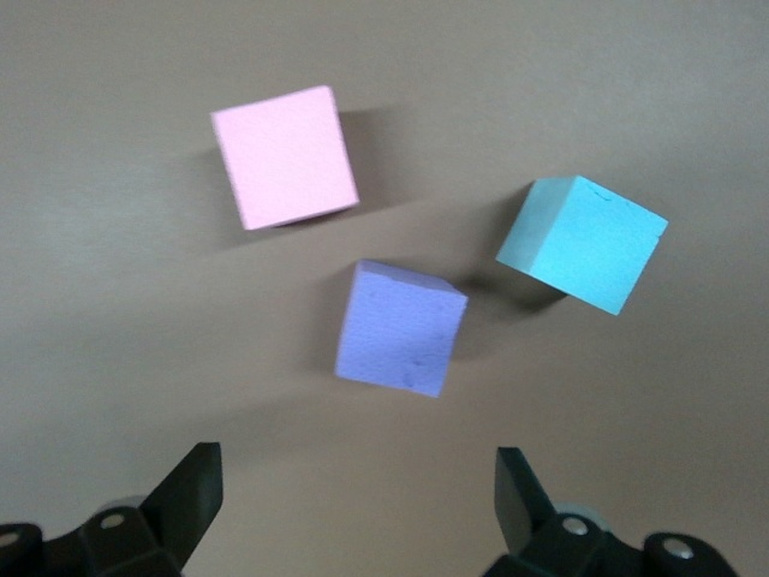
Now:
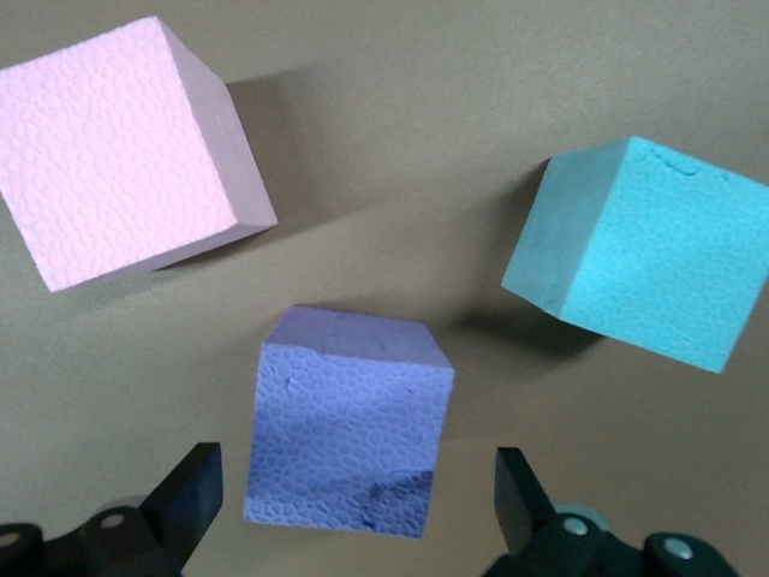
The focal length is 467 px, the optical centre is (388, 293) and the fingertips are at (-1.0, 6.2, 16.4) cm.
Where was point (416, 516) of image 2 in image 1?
[436, 382]
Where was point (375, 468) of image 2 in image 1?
[416, 351]
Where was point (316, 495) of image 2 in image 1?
[380, 364]
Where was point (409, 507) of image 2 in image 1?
[432, 377]
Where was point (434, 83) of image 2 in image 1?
[467, 125]
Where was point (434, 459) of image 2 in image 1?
[449, 353]
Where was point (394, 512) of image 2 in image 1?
[424, 378]
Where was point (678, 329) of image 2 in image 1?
[594, 287]
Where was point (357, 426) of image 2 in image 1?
[408, 324]
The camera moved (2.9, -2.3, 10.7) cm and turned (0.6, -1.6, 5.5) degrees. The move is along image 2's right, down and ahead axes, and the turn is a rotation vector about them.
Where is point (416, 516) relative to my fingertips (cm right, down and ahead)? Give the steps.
In image 1: (436, 382)
Lens distortion: small
With the camera's turn undone = (436, 382) rotated by (-0.6, 1.6, -5.5) degrees = (458, 382)
Parallax in y = 382 - 516 = -134 px
Pixels from centre = 382 - 293 = 89 px
Depth = (focal length * move down - pixels from centre * move ahead) / parallax = (467 * (-2.3) - 89 * 10.7) / (-134) = (-1074.1 - 952.3) / (-134) = -2026.4 / (-134) = 15.1 cm
Right of the camera = (x - centre x) * depth / focal length = (416 - 388) * 15.1 / 467 = 0.9 cm
Down from the camera = (y - centre y) * depth / focal length = (516 - 293) * 15.1 / 467 = 7.2 cm
From the fingertips = (right, down, depth) - fingertips = (0.9, 7.2, 15.1) - (-1.0, 6.2, 16.4) = (1.9, 1.0, -1.3) cm
Between the fingers? yes
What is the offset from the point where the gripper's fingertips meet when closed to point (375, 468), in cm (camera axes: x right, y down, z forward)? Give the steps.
In image 1: (416, 351)
Lens distortion: small
With the camera's turn undone = (416, 351) rotated by (-0.6, 1.6, -5.5) degrees = (435, 353)
Parallax in y = 353 - 468 = -115 px
Pixels from centre = 353 - 293 = 60 px
Depth = (focal length * move down - pixels from centre * move ahead) / parallax = (467 * (-2.3) - 60 * 10.7) / (-115) = (-1074.1 - 642) / (-115) = -1716.1 / (-115) = 14.9 cm
Right of the camera = (x - centre x) * depth / focal length = (375 - 388) * 14.9 / 467 = -0.4 cm
Down from the camera = (y - centre y) * depth / focal length = (468 - 293) * 14.9 / 467 = 5.6 cm
From the fingertips = (right, down, depth) - fingertips = (-0.4, 5.6, 14.9) - (-1.0, 6.2, 16.4) = (0.6, -0.6, -1.5) cm
Between the fingers? yes
